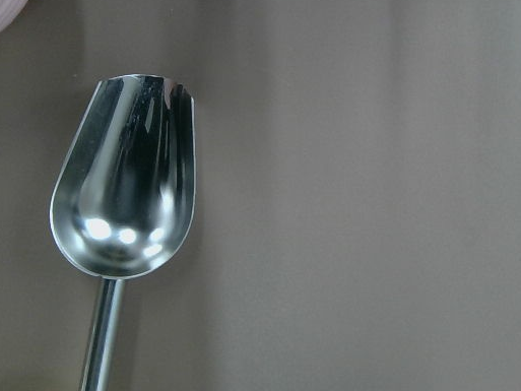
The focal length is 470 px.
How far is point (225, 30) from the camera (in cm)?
36.2
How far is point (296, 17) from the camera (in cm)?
36.4
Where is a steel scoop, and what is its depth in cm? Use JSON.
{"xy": [132, 179], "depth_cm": 33.5}
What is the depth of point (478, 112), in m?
0.374
